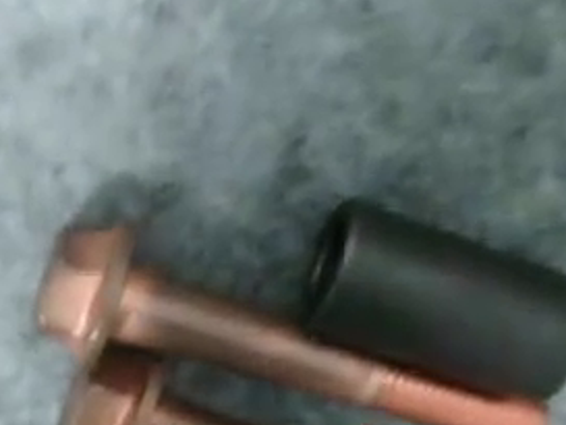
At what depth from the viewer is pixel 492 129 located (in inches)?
4.94

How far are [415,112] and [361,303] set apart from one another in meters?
0.026

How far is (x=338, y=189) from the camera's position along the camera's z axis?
5.03 inches

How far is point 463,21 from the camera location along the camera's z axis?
120 mm

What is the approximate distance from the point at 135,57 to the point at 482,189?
0.049 metres

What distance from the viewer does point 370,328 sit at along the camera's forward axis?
11.8 centimetres

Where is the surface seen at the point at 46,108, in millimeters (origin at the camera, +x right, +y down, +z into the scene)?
(-31, -13, 122)

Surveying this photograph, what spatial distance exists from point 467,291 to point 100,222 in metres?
0.050

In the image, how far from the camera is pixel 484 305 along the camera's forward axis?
0.118 meters

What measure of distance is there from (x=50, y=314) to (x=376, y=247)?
1.62 inches

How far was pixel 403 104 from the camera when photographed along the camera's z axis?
4.88 inches

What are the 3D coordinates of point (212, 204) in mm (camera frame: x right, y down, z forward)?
(-10, -1, 128)

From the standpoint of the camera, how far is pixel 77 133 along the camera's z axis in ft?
0.405

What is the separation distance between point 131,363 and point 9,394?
2.6 centimetres

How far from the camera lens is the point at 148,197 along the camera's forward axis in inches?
5.00

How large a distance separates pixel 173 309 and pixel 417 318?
31 millimetres

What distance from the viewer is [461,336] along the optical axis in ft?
0.388

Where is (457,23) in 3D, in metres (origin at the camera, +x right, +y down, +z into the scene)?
(0.022, -0.023, 0.120)
